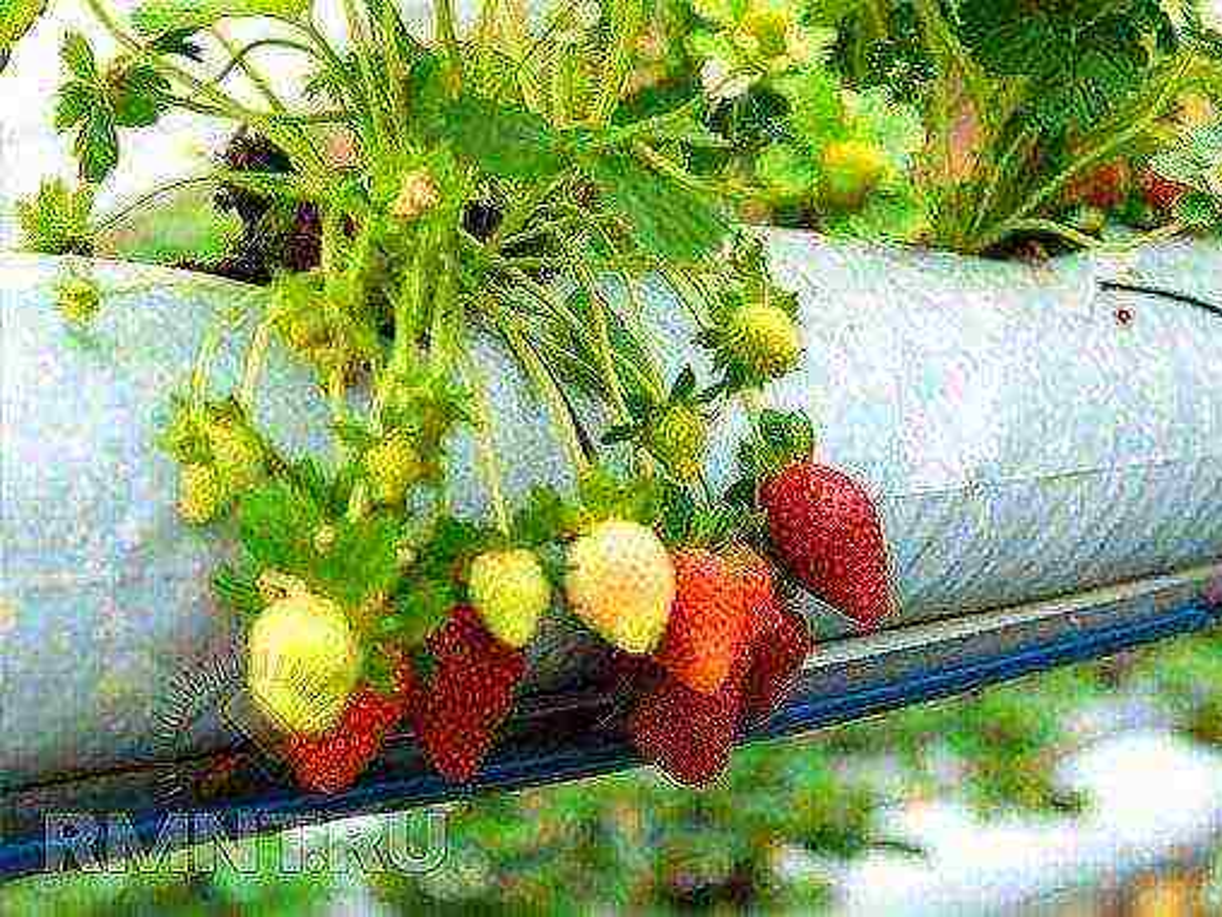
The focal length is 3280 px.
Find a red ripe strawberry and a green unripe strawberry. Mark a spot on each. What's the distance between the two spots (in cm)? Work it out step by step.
Red ripe strawberry: at (465, 694), depth ≈ 83.5 cm
Green unripe strawberry: at (301, 663), depth ≈ 77.4 cm
Offset across the image ≈ 3.6 cm
Depth offset = 83.5 - 77.4 = 6.1 cm
Total distance = √(offset across the image² + depth offset²) = √(3.6² + 6.1²) = 7.1 cm
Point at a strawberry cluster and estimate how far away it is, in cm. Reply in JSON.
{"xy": [583, 566], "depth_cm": 83.1}
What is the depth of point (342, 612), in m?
0.785
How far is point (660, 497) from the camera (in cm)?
86.3
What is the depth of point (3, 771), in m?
0.785
